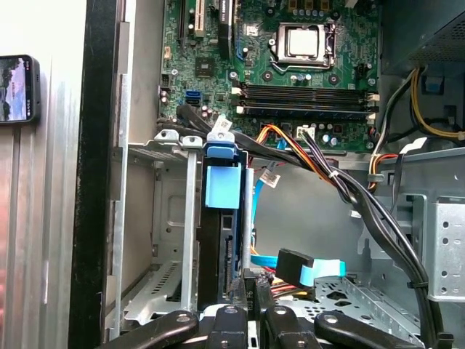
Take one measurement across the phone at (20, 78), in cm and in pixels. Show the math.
Real size ≈ 7.9 cm
Edges: (20, 54), (20, 123)
Size in the image = 123 − 54 = 69 px
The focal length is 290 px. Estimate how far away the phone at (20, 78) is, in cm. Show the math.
Depth = focal length × real size ÷ size in the image = 290 × 7.9 ÷ 69 = 33.2 cm
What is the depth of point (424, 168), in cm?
23.3
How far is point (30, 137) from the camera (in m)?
0.338
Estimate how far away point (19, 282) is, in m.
0.336
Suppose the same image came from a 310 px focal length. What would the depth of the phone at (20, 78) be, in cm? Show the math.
Depth = focal length × real size ÷ size in the image = 310 × 7.9 ÷ 69 = 35.5 cm
